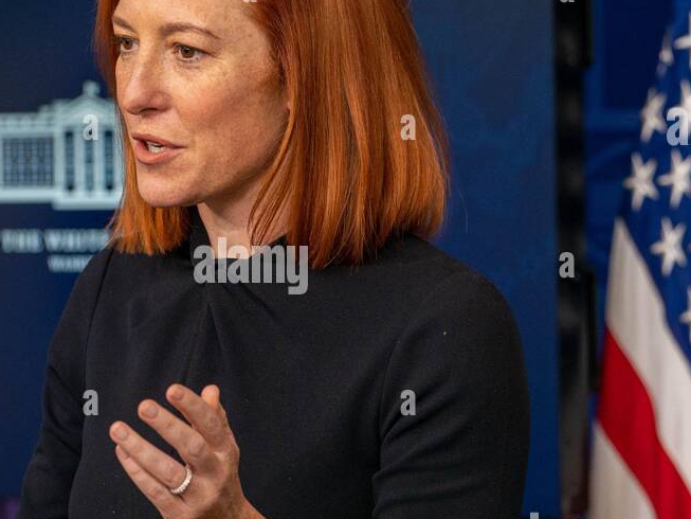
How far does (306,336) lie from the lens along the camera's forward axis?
1.68m

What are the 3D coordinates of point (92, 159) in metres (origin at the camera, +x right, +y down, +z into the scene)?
(-0.50, -0.20, 3.27)

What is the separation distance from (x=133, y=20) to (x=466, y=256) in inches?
58.7

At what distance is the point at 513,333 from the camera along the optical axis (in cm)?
161

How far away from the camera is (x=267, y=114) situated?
5.54 ft

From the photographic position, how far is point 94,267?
1.89m

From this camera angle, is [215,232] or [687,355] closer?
[215,232]

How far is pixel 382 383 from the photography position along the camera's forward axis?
1585 millimetres

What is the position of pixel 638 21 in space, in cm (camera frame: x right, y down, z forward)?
(57, -47, 333)

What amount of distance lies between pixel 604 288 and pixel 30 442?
3.95 ft

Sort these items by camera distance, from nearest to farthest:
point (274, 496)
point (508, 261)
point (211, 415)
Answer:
point (211, 415) → point (274, 496) → point (508, 261)

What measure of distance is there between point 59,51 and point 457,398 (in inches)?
78.3

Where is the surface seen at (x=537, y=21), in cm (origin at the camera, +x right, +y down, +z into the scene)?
(34, -43, 305)

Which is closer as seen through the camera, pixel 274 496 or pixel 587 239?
pixel 274 496

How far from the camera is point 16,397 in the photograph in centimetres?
336

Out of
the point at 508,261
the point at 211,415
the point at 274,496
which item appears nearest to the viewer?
the point at 211,415

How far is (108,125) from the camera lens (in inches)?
128

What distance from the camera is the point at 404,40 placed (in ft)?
5.76

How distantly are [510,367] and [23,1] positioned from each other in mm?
2040

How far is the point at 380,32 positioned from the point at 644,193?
1473 millimetres

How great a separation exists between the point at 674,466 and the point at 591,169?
2.08 feet

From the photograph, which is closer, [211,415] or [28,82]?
[211,415]

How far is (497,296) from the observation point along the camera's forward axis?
1.63m
